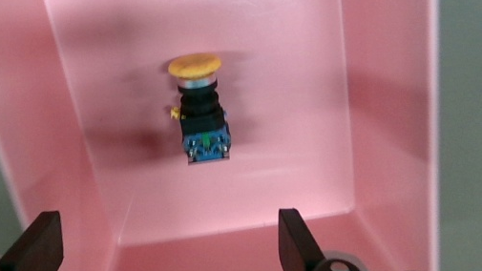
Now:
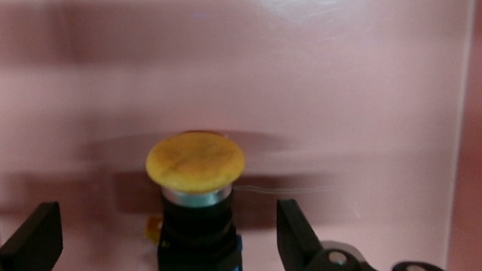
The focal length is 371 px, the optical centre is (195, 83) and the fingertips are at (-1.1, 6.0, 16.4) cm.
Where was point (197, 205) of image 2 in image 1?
[199, 86]
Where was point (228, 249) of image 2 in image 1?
[218, 114]
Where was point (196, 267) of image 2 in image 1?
[201, 127]
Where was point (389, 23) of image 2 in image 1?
out of view
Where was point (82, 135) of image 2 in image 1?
[130, 66]
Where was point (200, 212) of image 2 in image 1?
[201, 90]
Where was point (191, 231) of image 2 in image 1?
[197, 106]
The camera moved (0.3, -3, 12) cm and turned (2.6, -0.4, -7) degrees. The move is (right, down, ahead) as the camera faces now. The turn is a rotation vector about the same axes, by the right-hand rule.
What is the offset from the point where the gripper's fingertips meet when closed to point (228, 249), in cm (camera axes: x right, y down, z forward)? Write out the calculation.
Match in image 1: (218, 114)
Lens distortion: small
With the camera's turn undone = (218, 114) rotated by (-2.6, 0.4, 7) degrees = (216, 134)
Shift in y = 134 − 249 = -115 px
Pixels from centre = 134 − 83 = 51 px
Depth = (focal length × move down − pixels from centre × move ahead) ÷ shift = (371 × (-3) − 51 × 12) ÷ (-115) = (-1113 − 612) ÷ (-115) = -1725 ÷ (-115) = 15.0 cm
Right of the camera = (x − centre x) × depth ÷ focal length = (228 − 195) × 15.0 ÷ 371 = 1.3 cm
Down from the camera = (y − centre y) × depth ÷ focal length = (249 − 83) × 15.0 ÷ 371 = 6.7 cm
From the fingertips = (right, down, depth) − fingertips = (1.3, 6.7, 15.0) − (-1.1, 6.0, 16.4) = (2.4, 0.7, -1.4) cm
Between the fingers? maybe
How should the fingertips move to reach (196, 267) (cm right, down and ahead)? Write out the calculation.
Match in image 1: (201, 127)
Lens distortion: small
With the camera's turn undone = (201, 127) rotated by (-2.6, 0.4, 7) degrees = (197, 145)
Shift in y = 145 − 267 = -122 px
Pixels from centre = 145 − 83 = 62 px
Depth = (focal length × move down − pixels from centre × move ahead) ÷ shift = (371 × (-3) − 62 × 12) ÷ (-122) = (-1113 − 744) ÷ (-122) = -1857 ÷ (-122) = 15.2 cm
Right of the camera = (x − centre x) × depth ÷ focal length = (196 − 195) × 15.2 ÷ 371 = 0.0 cm
Down from the camera = (y − centre y) × depth ÷ focal length = (267 − 83) × 15.2 ÷ 371 = 7.5 cm
From the fingertips = (right, down, depth) − fingertips = (0.0, 7.5, 15.2) − (-1.1, 6.0, 16.4) = (1.1, 1.5, -1.2) cm
Between the fingers? maybe
